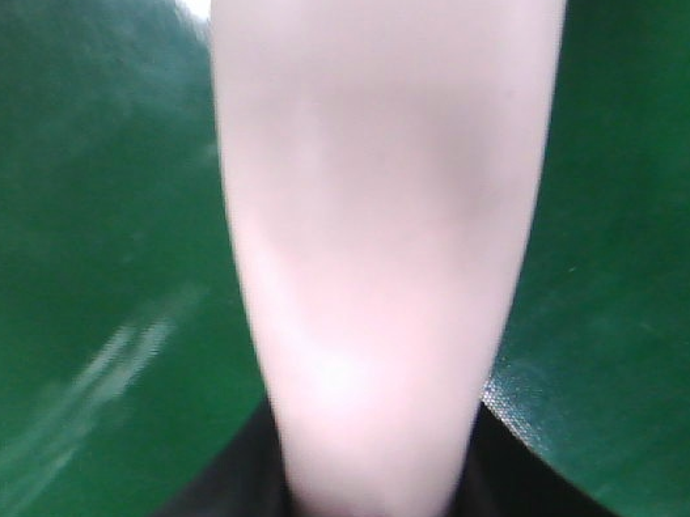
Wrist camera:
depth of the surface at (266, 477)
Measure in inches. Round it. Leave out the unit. 3
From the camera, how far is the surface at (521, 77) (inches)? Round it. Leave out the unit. 3
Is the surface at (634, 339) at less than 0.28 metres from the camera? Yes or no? yes
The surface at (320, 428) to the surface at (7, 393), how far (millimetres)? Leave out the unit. 138
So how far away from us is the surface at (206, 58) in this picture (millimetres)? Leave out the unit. 146
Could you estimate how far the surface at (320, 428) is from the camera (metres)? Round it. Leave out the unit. 0.08
